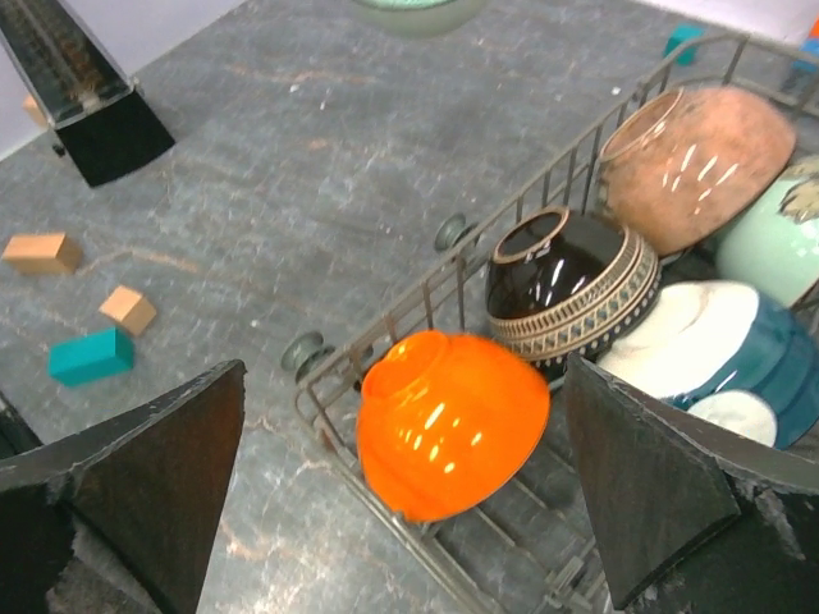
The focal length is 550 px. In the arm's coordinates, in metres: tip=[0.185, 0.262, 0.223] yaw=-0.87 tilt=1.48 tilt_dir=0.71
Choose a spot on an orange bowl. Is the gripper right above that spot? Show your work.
Orange bowl: pixel (452, 422)
Going straight down, the gripper lands at: (438, 506)
Offset right in the image ≈ 0.009 m
Offset up in the image ≈ 0.034 m
Image right, in the arm's axes = (cos(yaw), sin(yaw)) = (cos(-0.87), sin(-0.87)) = (0.645, -0.764)
Image up, in the arm's axes = (-sin(yaw), cos(yaw)) = (0.764, 0.645)
Move = offset right · image right + offset up · image up = 0.009 · (0.645, -0.764) + 0.034 · (0.764, 0.645) = (0.032, 0.015) m
New position = tip + move = (0.185, 0.262) + (0.032, 0.015) = (0.217, 0.277) m
Length of the move = √(0.032² + 0.015²) = 0.035 m
Lined up (within 0.02 m)? 0.035 ≥ 0.02, so no
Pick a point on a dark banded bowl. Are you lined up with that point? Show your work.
Dark banded bowl: pixel (567, 288)
Going straight down, the gripper lands at: (438, 506)
Offset right in the image ≈ 0.075 m
Offset up in the image ≈ 0.108 m
Image right, in the arm's axes = (cos(yaw), sin(yaw)) = (cos(-0.87), sin(-0.87)) = (0.645, -0.764)
Image up, in the arm's axes = (-sin(yaw), cos(yaw)) = (0.764, 0.645)
Move = offset right · image right + offset up · image up = 0.075 · (0.645, -0.764) + 0.108 · (0.764, 0.645) = (0.131, 0.012) m
New position = tip + move = (0.185, 0.262) + (0.131, 0.012) = (0.316, 0.274) m
Length of the move = √(0.131² + 0.012²) = 0.132 m
Lined up (within 0.02 m)? 0.132 ≥ 0.02, so no
